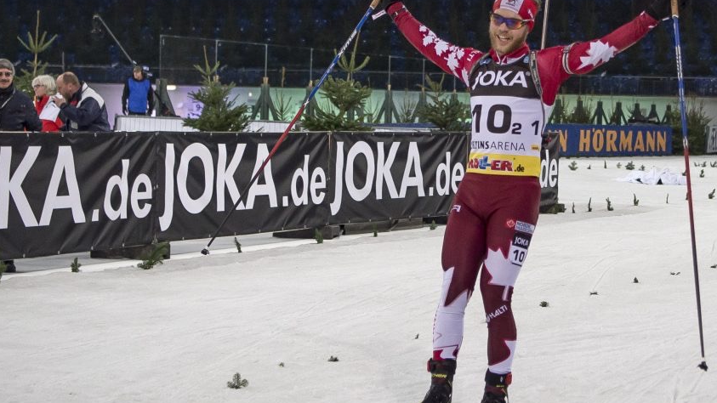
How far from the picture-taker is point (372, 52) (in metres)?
40.8

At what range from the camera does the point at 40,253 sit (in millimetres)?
10535

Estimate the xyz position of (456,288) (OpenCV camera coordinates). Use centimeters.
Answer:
(47, 42, 559)

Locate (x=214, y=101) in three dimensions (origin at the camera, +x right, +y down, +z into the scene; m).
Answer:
(-2.06, -1.44, 16.61)

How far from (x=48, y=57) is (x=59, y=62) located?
2.01 metres

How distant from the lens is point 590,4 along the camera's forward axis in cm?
4455

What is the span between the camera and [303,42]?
1719 inches

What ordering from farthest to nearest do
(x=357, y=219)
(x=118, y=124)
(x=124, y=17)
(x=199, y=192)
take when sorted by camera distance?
(x=124, y=17)
(x=118, y=124)
(x=357, y=219)
(x=199, y=192)

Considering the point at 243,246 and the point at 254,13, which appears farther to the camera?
the point at 254,13

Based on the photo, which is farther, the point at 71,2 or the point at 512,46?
the point at 71,2

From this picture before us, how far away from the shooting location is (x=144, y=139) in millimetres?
11497

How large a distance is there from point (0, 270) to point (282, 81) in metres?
15.7

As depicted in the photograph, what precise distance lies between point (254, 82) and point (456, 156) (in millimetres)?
9842

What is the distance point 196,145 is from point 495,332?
276 inches

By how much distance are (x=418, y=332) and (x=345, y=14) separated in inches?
1507

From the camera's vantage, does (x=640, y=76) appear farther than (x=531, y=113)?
Yes

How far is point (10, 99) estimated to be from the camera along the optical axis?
37.3 ft

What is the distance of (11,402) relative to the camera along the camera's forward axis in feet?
19.4

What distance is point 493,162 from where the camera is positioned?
567 centimetres

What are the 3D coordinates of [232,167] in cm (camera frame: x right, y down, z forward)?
(-136, -37, 1246)

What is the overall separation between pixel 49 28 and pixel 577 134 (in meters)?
21.6

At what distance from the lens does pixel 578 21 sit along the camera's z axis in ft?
147

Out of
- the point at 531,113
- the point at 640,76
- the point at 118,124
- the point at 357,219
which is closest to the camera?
the point at 531,113
